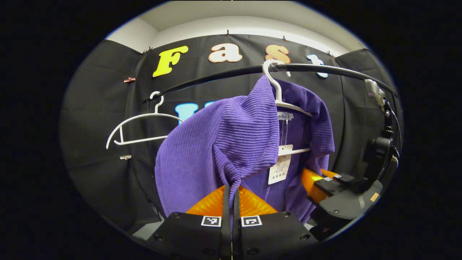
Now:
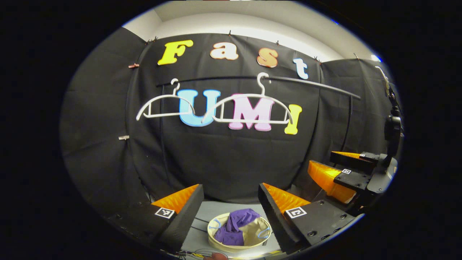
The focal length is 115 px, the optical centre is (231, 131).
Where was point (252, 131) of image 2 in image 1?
hidden
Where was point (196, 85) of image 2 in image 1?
[196, 96]
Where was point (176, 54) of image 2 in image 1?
[171, 63]
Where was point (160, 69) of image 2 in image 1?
[156, 81]
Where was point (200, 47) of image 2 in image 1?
[196, 52]
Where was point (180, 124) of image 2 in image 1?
hidden
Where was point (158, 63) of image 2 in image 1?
[153, 74]
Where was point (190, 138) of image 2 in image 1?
hidden
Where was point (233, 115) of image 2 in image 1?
hidden
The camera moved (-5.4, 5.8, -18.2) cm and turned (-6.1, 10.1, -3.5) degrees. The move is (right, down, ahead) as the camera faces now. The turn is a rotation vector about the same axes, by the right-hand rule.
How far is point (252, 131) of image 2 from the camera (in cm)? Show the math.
In image 1: hidden, so can't triangulate
Estimated depth ~ 90.8 cm
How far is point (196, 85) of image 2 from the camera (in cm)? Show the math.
In image 1: (196, 96)
Lens distortion: too large to triangulate
Estimated depth ~ 76.8 cm
